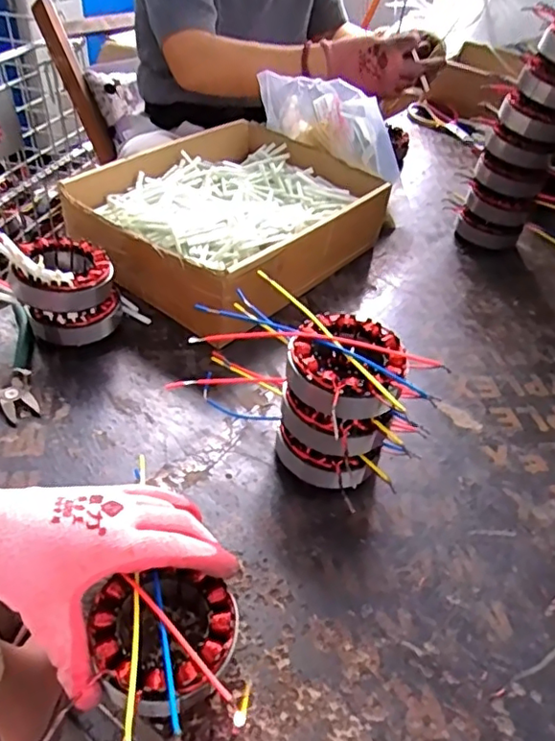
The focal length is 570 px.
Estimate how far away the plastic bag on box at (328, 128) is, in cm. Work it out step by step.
Opposite edges: (259, 85), (393, 147)
Actual span: about 19.3 cm
Apparent span = sqrt((393 - 259)^2 + (147 - 85)^2) = 148 px
Depth = focal length * actual span / apparent span = 570 * 19.3 / 148 = 74.3 cm
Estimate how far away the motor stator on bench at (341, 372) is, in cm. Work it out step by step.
Opposite edges: (286, 366), (407, 366)
Actual span: about 9.0 cm
Apparent span = 407 - 286 = 121 px
Depth = focal length * actual span / apparent span = 570 * 9.0 / 121 = 42.4 cm
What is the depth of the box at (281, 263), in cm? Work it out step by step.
Opposite edges: (117, 281), (391, 186)
Actual span: about 34.7 cm
Apparent span = sqrt((391 - 117)^2 + (281 - 186)^2) = 290 px
Depth = focal length * actual span / apparent span = 570 * 34.7 / 290 = 68.2 cm
